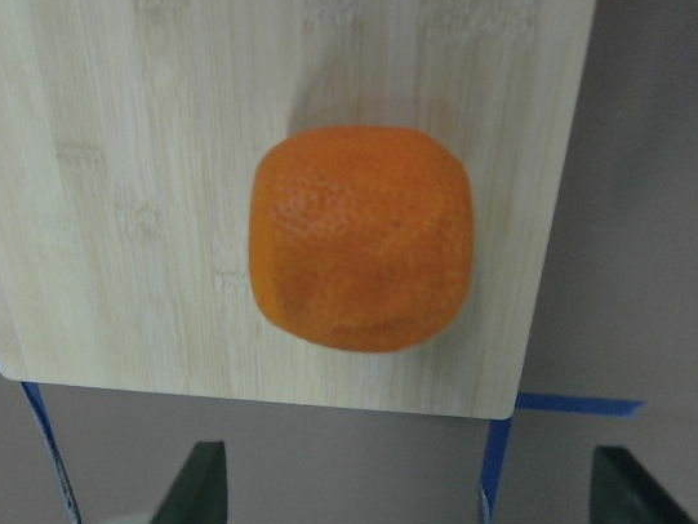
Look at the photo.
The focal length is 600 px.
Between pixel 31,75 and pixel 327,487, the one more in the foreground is pixel 31,75.
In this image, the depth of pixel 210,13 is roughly 7.2 inches.
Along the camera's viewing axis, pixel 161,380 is 10.5 inches out.
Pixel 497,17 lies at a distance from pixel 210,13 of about 3.4 inches.
